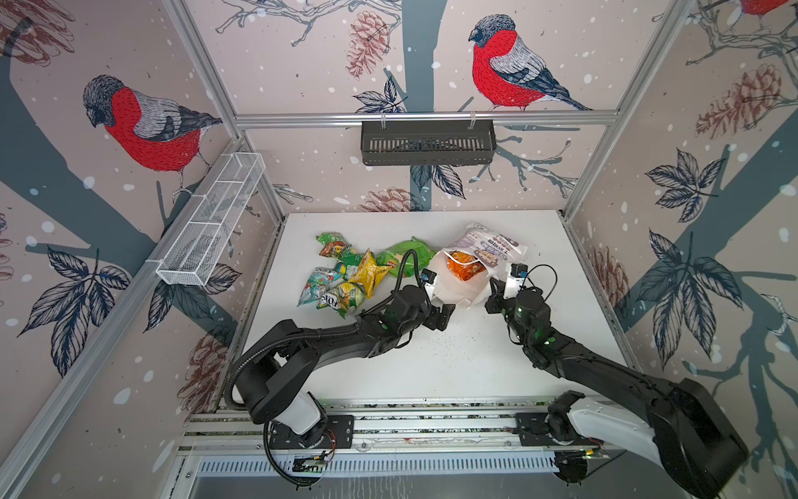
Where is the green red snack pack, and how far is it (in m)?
(333, 244), 1.056 m
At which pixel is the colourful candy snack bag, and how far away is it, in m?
(316, 285), 0.950 m
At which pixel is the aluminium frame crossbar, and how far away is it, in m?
(543, 117), 0.948 m
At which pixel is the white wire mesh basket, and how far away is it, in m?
(188, 262), 0.700 m
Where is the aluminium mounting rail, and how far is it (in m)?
(419, 421), 0.771 m
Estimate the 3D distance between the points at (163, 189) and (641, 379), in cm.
102.8
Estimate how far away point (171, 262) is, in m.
0.668
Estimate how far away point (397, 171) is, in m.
1.121
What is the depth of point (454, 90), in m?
0.908
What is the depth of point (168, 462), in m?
0.704
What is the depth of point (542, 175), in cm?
114.1
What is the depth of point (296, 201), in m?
1.218
